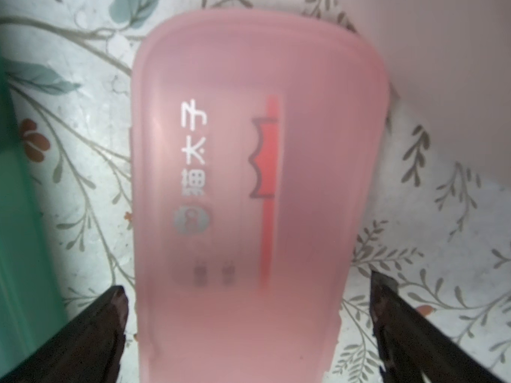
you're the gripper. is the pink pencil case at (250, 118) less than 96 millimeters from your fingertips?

Yes.

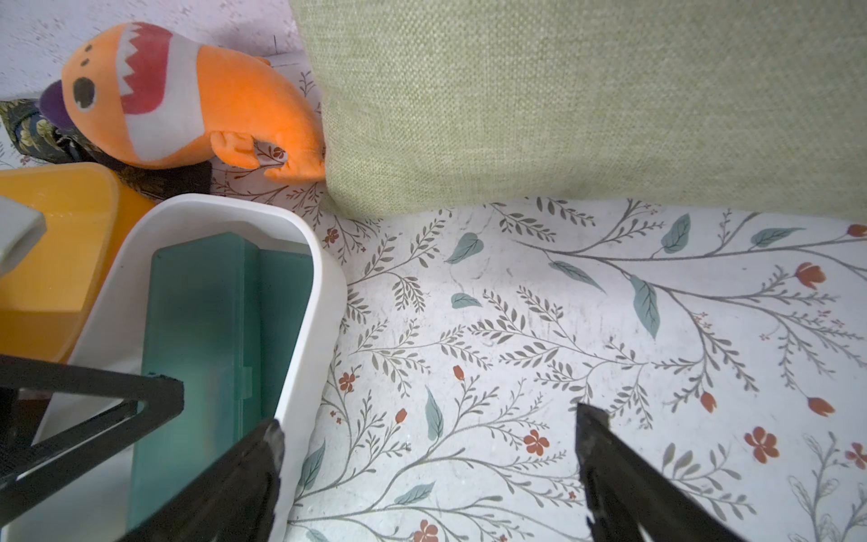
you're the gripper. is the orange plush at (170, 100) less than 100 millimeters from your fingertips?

No.

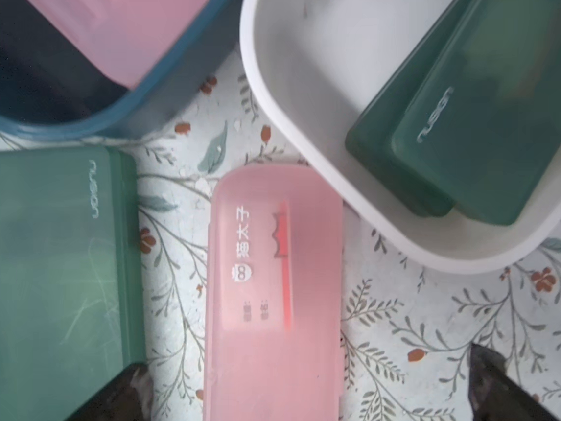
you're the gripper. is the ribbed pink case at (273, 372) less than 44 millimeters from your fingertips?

No.

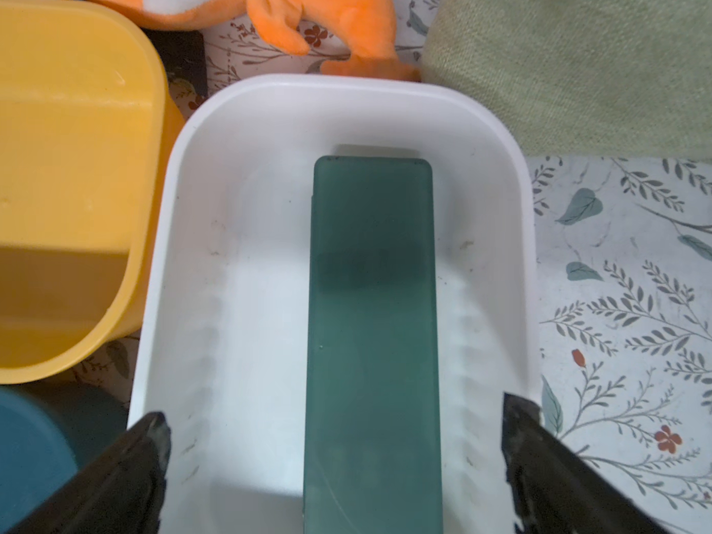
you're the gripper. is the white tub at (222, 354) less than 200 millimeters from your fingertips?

Yes.

